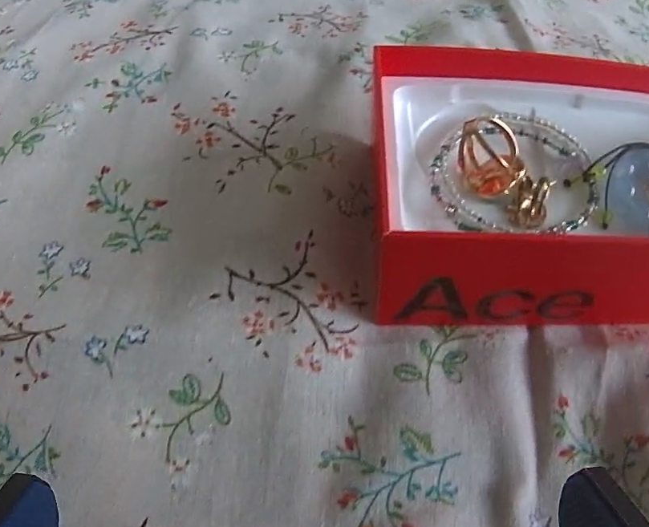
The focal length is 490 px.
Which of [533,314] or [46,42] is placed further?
[46,42]

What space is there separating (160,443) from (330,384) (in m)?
0.062

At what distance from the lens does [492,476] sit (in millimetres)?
184

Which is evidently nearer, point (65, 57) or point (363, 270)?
point (363, 270)

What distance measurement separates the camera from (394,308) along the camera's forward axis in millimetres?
206

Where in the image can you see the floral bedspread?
(151, 318)

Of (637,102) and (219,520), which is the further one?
(637,102)

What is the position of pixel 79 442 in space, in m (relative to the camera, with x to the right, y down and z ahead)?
(-0.084, 0.060, 0.182)

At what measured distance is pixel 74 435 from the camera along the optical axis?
183mm

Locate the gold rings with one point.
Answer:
(496, 161)

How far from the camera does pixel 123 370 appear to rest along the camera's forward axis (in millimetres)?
197

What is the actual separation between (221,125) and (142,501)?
171 mm

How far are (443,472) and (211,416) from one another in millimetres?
80

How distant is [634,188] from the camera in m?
0.197

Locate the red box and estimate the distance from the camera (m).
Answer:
[592, 269], 0.181 m

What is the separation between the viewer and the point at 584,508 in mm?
96

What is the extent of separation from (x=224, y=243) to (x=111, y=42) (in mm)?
175

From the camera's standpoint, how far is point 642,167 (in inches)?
7.92

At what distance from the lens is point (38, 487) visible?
9.5 cm

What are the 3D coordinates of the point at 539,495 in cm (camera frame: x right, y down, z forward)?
(7.3, 7.7, 17.9)
